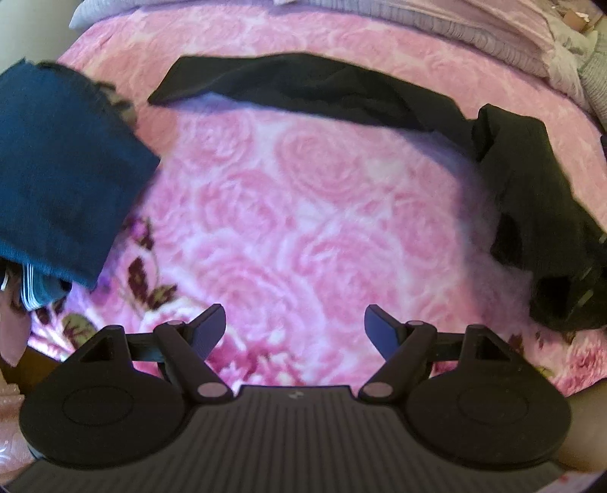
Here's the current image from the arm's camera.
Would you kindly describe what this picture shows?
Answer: A black two-fingered gripper is held over a bed with a pink rose-patterned cover, with a dark garment on the right and a pile of folded fabric on the left.
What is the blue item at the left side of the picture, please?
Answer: A piece of folded fabric
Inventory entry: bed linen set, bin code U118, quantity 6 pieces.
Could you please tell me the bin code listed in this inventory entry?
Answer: The bin code listed is U118.
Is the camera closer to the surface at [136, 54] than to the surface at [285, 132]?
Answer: no
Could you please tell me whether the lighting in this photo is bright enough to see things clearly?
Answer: Yes, it is well lit.
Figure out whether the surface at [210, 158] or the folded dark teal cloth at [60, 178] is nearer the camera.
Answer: That would be the folded dark teal cloth at [60, 178].
